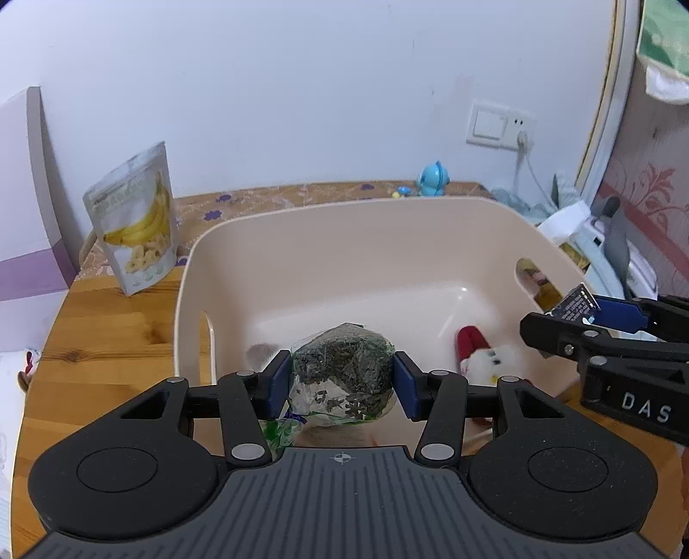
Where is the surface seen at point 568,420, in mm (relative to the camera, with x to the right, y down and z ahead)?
(57, 35, 61)

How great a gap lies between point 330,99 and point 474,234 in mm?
325

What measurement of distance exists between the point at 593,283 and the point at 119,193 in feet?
2.093

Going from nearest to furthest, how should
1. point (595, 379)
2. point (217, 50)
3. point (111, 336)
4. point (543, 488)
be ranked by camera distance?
point (543, 488), point (595, 379), point (111, 336), point (217, 50)

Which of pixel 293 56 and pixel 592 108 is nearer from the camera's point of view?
pixel 293 56

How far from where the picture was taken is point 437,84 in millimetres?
467

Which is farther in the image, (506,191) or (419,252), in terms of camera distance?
(506,191)

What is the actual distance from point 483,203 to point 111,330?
42.6 cm

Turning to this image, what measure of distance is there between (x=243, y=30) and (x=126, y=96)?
212 mm

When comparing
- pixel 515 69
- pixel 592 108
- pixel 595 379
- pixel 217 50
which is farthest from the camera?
pixel 592 108

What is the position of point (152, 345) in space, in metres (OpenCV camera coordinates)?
(-0.197, 0.066, 0.287)

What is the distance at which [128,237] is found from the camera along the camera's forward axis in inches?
11.73

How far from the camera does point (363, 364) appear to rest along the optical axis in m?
0.136

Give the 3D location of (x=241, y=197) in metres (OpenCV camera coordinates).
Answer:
(-0.171, -0.142, 0.511)

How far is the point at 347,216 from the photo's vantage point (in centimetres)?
27.4

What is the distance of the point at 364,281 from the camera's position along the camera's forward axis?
0.326 m

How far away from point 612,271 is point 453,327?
0.346 meters

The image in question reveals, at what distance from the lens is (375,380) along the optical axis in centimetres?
13.3

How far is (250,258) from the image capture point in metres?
0.269

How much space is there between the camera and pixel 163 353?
0.281 meters

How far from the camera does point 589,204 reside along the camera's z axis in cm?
65.4

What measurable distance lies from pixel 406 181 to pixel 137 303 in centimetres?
49.4

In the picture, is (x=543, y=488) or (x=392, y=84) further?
(x=392, y=84)
